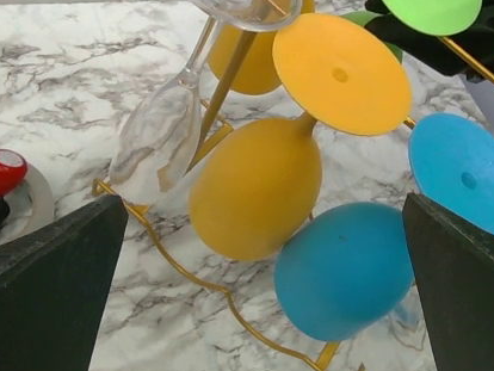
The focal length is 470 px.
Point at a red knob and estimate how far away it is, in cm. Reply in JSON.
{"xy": [4, 168], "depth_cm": 39.4}
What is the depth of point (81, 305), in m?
0.117
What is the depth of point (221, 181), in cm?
28.9
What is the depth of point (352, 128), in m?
0.213
